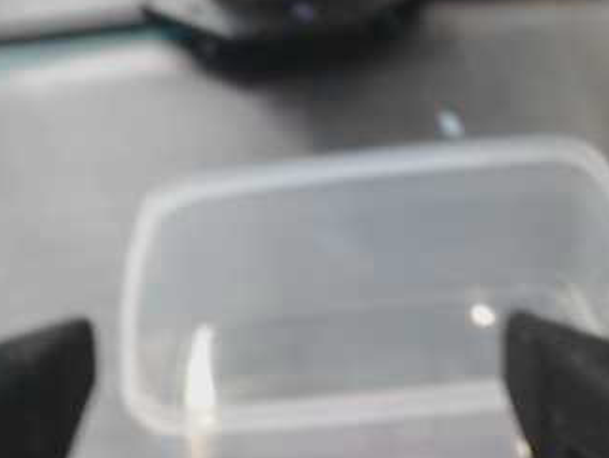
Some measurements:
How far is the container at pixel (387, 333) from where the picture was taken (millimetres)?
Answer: 509 millimetres
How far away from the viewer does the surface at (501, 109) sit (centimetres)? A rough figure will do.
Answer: 63 centimetres
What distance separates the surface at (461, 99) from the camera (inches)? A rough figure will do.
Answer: 25 inches
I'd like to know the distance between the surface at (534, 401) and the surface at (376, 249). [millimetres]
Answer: 376 millimetres
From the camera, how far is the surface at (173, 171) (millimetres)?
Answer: 615 millimetres
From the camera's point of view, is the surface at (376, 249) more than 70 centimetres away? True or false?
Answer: false
